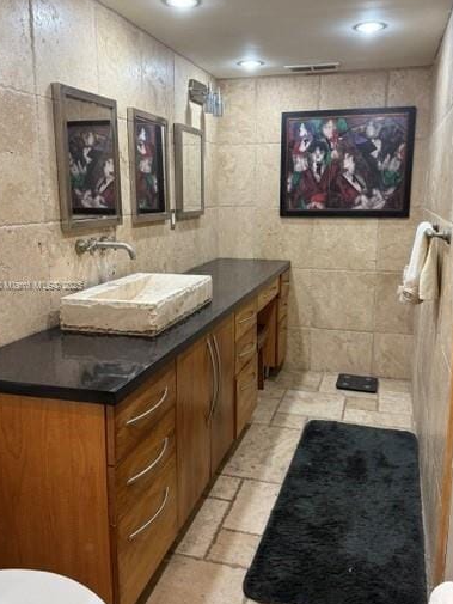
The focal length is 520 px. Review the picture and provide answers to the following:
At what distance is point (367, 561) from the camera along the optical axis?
84.5 inches

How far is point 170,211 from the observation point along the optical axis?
3.27m

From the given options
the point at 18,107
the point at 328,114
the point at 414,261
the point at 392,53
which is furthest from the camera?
the point at 328,114

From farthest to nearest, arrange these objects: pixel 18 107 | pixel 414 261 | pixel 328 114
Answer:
pixel 328 114 → pixel 414 261 → pixel 18 107

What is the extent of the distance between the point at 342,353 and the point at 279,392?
666 mm

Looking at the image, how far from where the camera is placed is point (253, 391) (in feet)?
10.6

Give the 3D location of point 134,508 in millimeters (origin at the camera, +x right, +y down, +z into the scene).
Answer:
(-295, 664, 1685)

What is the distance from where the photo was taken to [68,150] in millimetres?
2156

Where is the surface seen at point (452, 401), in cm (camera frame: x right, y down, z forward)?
(71, 31, 164)

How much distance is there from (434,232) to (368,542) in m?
1.37

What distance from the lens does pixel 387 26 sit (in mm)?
2721

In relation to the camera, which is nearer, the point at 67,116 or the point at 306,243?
the point at 67,116

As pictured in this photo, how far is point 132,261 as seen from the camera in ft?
9.15

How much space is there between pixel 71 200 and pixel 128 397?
1019 mm

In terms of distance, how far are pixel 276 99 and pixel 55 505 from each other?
10.9 ft

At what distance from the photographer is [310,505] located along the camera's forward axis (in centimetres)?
253

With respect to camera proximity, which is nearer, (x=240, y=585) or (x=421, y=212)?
(x=240, y=585)

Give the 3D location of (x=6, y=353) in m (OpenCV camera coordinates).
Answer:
(-0.77, 0.18, 1.83)

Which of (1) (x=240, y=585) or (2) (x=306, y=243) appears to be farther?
(2) (x=306, y=243)

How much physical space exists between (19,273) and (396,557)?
1.90m

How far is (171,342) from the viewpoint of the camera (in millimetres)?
1928

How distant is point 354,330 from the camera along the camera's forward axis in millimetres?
4131

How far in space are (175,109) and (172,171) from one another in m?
0.40
